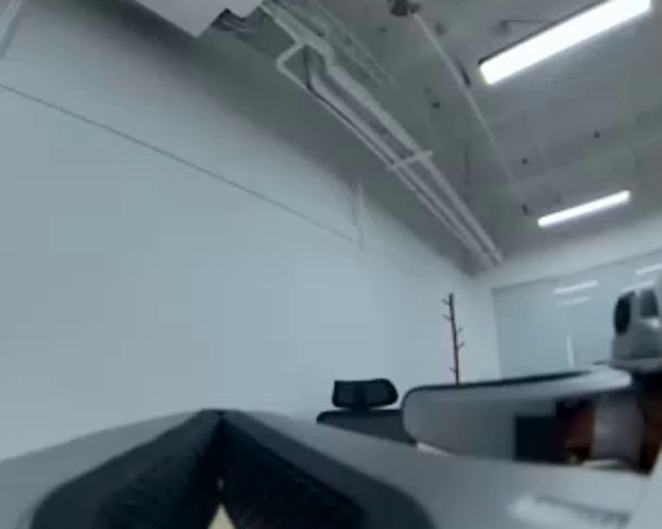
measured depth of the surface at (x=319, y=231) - 218 cm
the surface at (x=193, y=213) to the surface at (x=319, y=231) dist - 96 cm
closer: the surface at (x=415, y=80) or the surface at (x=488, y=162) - the surface at (x=415, y=80)
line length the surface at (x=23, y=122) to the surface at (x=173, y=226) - 74 cm
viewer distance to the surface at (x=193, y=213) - 138 cm
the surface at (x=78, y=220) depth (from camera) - 93 cm
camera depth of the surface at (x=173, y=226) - 128 cm
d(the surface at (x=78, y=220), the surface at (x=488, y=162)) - 433 cm
